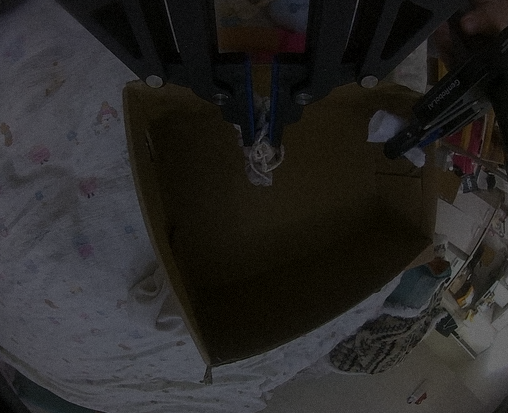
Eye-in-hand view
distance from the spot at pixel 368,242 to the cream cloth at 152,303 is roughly 270 mm
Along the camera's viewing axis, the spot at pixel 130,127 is 83 mm out.
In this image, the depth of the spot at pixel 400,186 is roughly 234 mm.
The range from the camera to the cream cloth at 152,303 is 194 mm.
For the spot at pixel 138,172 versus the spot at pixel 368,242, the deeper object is the spot at pixel 368,242.
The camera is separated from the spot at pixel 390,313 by 537 mm.
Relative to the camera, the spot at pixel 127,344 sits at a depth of 277 mm.
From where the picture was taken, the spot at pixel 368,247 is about 235 mm away.
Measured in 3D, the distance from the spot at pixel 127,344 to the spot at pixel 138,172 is 378 mm.
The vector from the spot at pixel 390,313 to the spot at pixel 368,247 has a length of 536 mm.
